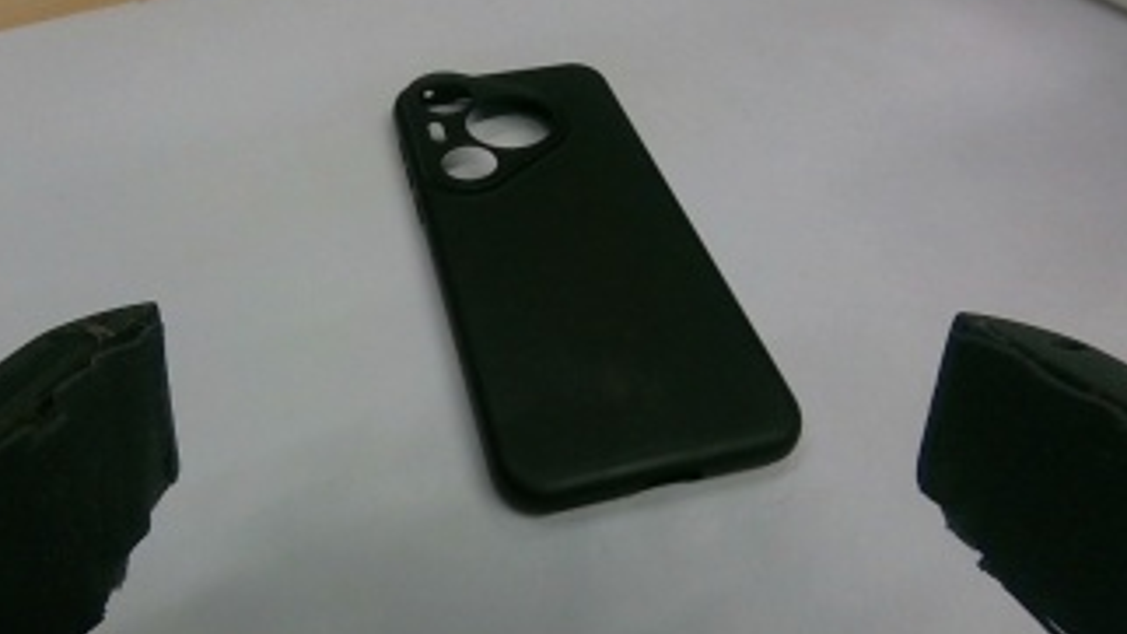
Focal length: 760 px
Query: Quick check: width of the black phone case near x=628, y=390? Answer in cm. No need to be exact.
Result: 8 cm
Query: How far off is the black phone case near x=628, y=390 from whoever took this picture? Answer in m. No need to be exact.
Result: 0.19 m
